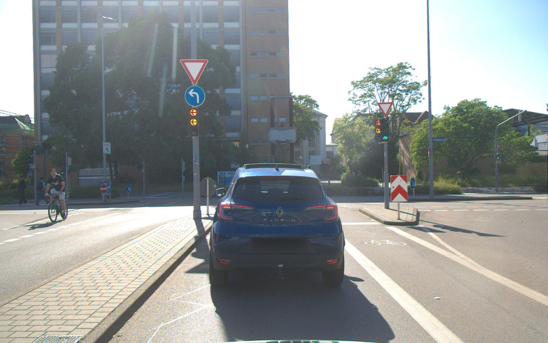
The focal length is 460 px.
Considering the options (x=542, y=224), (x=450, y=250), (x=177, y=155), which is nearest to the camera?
(x=450, y=250)

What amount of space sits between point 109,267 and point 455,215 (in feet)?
39.2

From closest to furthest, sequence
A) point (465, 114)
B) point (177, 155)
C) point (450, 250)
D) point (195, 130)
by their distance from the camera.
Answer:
point (450, 250) → point (465, 114) → point (195, 130) → point (177, 155)

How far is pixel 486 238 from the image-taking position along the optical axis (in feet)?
34.4

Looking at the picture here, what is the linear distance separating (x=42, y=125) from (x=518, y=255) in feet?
271

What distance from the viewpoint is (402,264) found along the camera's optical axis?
7.69m

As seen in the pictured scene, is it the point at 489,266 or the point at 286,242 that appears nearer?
the point at 286,242

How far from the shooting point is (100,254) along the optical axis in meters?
7.82

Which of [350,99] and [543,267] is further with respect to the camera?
[350,99]

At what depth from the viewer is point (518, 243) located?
9.74 meters

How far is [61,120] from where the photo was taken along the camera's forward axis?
5367cm

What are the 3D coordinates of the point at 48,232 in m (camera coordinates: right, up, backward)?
(-6.37, -1.68, -12.76)

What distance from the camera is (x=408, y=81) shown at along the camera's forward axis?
71.4 metres

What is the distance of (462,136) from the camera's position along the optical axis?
41804 mm

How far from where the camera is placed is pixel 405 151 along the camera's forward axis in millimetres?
61581

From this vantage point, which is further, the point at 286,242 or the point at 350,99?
the point at 350,99

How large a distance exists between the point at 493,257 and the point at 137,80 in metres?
46.2

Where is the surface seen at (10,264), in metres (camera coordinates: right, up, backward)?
(-4.59, -1.56, -7.90)

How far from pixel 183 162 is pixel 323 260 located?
48366 mm

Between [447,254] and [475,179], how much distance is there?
40509 millimetres

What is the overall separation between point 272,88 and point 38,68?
39511 millimetres

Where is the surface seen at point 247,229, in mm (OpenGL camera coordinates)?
(-385, -707, -5642)

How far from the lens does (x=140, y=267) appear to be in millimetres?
6727
